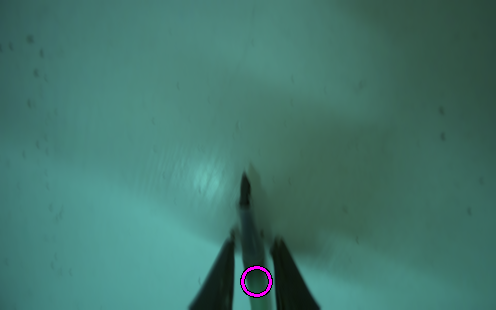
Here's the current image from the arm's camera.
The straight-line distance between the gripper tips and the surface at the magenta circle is 0.8 inches.
